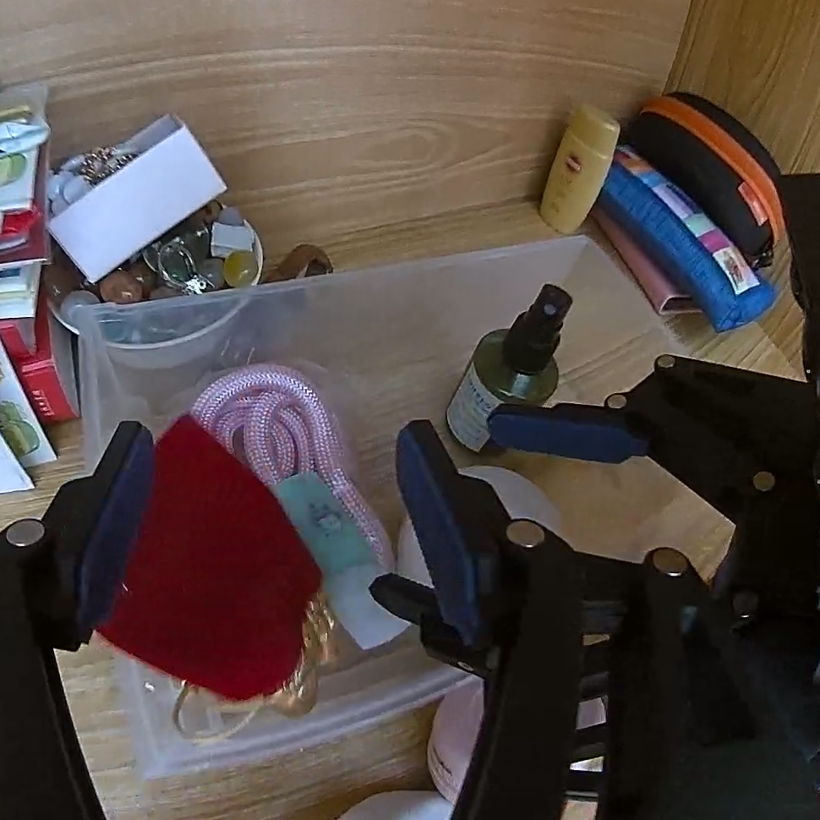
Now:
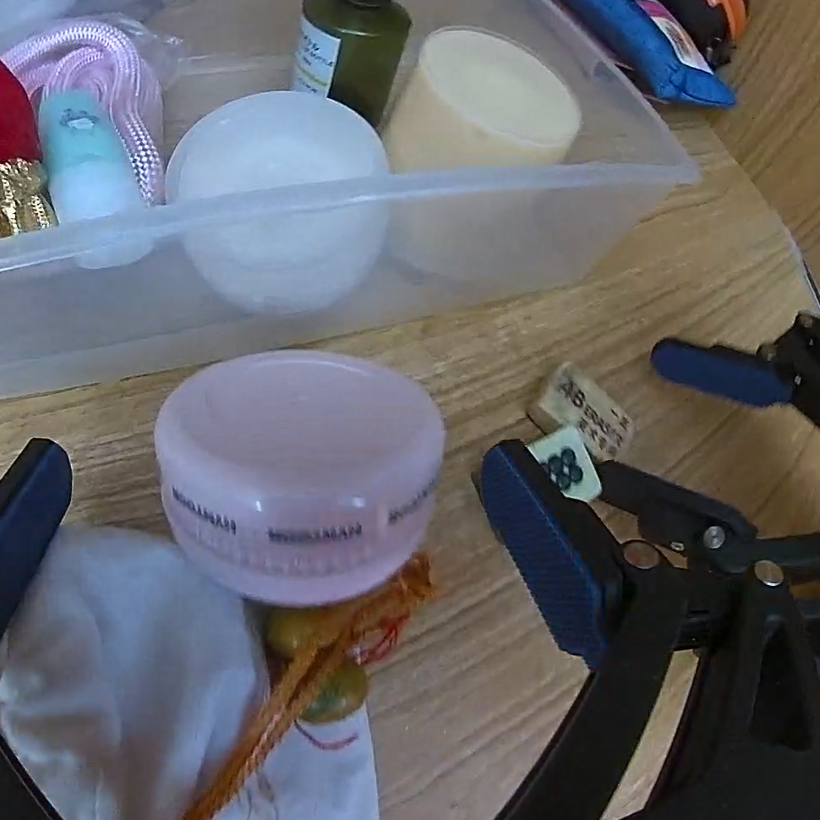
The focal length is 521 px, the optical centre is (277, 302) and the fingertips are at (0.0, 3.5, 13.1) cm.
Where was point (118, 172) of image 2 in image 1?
[374, 568]
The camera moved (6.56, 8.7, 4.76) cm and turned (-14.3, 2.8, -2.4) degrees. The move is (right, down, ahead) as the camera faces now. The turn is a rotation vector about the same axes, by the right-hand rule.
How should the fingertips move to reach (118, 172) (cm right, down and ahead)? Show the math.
Match in image 1: (374, 568)
Lens distortion: too large to triangulate
Estimated depth ≈ 13.4 cm
Right of the camera ≈ -4.3 cm
Down from the camera ≈ -3.5 cm
From the fingertips = (right, down, depth) - fingertips = (-4.3, -3.5, 13.4) - (0.0, 3.5, 13.1) = (-4.3, -7.0, 0.3) cm
Between the fingers? no
